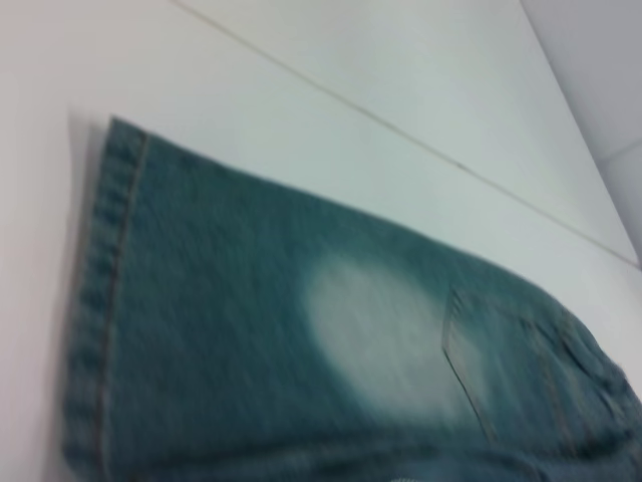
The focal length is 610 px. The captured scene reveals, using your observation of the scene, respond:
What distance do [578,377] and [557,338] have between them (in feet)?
0.11

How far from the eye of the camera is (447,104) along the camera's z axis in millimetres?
611

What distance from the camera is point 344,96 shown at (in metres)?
0.46

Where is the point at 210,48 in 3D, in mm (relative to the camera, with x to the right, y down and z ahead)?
(-62, -117, 367)

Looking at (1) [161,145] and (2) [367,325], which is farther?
(2) [367,325]

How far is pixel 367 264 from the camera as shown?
1.224ft

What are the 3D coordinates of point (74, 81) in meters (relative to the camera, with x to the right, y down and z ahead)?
(-0.108, -0.073, 0.279)

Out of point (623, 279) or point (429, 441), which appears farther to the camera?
point (623, 279)

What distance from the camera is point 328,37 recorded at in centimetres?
49.0

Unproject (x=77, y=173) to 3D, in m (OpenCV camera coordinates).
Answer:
(-0.099, -0.030, 0.257)

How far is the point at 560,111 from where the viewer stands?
3.094 ft

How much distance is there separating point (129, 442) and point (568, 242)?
1.912 ft

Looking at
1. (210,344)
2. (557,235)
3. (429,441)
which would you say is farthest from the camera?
(557,235)

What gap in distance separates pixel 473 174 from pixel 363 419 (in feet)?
1.09

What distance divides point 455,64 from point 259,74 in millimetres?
368

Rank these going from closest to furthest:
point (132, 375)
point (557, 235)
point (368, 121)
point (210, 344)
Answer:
1. point (132, 375)
2. point (210, 344)
3. point (368, 121)
4. point (557, 235)

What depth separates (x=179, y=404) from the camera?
0.778 feet

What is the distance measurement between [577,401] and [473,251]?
5.47 inches

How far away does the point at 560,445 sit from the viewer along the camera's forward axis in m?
0.43

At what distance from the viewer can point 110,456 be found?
20.6 cm

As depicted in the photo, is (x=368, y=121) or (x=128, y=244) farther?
(x=368, y=121)

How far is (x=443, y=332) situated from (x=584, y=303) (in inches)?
11.64

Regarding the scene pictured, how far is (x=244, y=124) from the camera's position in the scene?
13.99 inches
